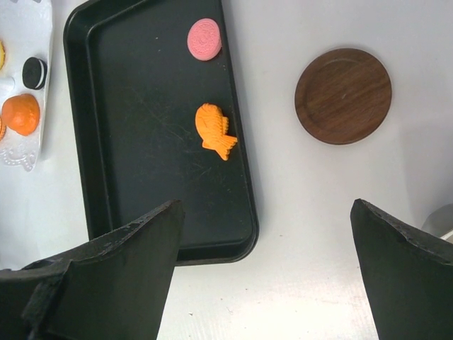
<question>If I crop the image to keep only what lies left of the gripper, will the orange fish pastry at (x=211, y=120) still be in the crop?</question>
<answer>Yes.</answer>
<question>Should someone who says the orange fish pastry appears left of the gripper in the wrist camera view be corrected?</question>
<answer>No.</answer>
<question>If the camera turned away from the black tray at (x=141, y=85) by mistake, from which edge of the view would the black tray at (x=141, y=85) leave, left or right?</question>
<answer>Left.</answer>
